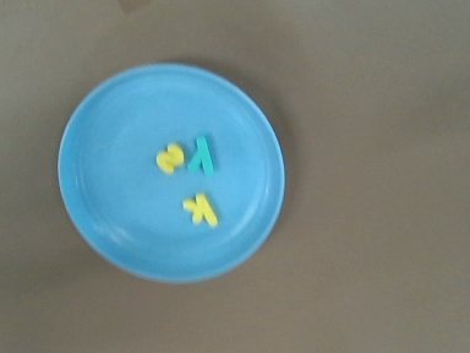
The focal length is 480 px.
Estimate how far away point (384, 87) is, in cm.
38.9
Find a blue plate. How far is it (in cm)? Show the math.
Location: (143, 216)
Edges: (59, 172), (283, 172)
Span in the image = 283 − 59 = 224 px
Real span ≈ 19.5 cm
Depth = focal length × real span / span in the image = 480 × 19.5 / 224 = 41.8 cm
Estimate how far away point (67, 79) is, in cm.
40.2
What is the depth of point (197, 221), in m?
0.444
